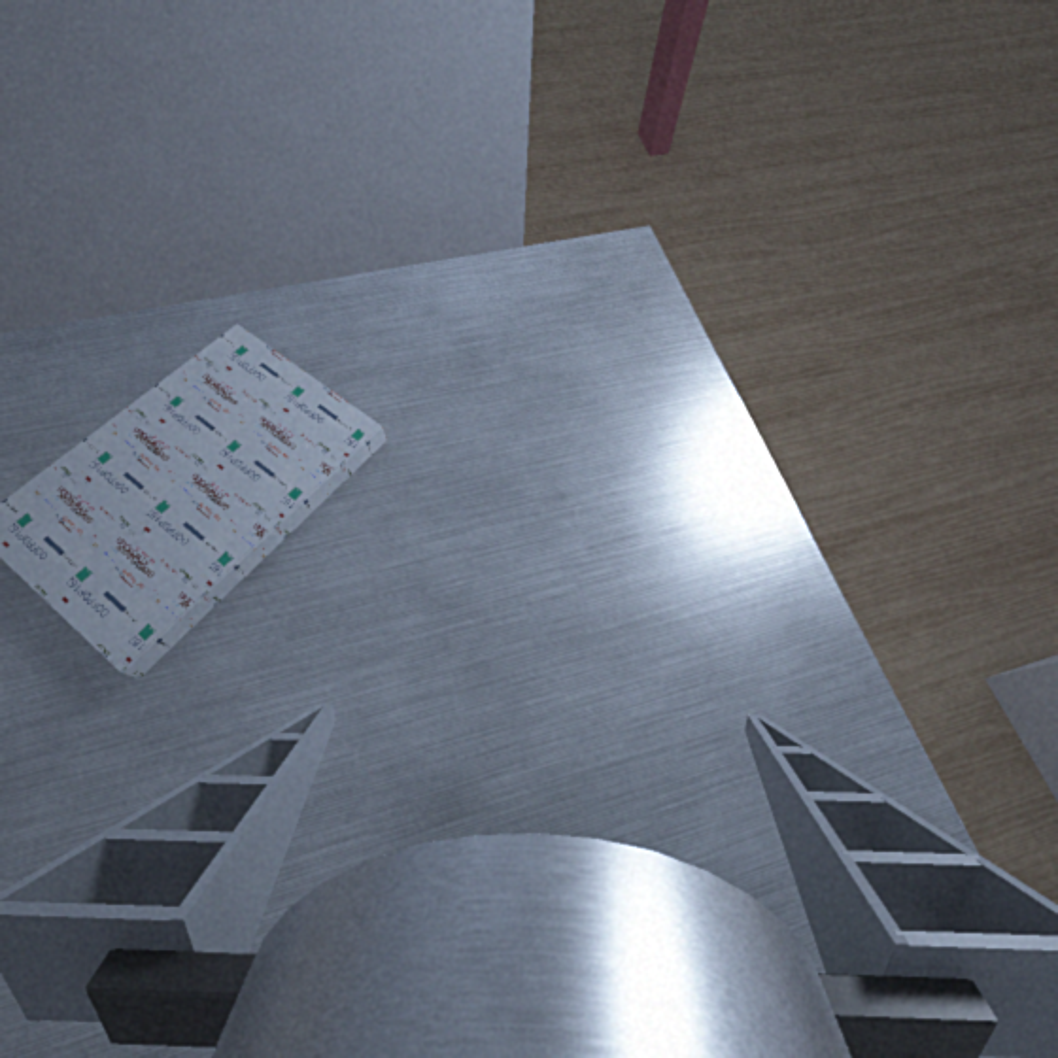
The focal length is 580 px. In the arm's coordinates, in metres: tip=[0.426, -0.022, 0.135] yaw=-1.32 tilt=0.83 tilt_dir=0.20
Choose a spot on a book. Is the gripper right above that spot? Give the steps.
Book: at (182, 495)
Going straight down, the gripper lands at: (519, 753)
Error right in the image ≈ -0.192 m
Error up in the image ≈ 0.128 m
Image right, in the arm's axes = (cos(yaw), sin(yaw)) = (cos(-1.32), sin(-1.32)) = (0.248, -0.969)
Image up, in the arm's axes = (-sin(yaw), cos(yaw)) = (0.969, 0.248)
Move = error right × image right + error up × image up = -0.192 × (0.248, -0.969) + 0.128 × (0.969, 0.248) = (0.076, 0.218) m
Goal = tip + move = (0.426, -0.022) + (0.076, 0.218) = (0.502, 0.196) m
Length of the move = √(0.076² + 0.218²) = 0.231 m
Lined up (within 0.02 m)? 0.231 ≥ 0.02, so no
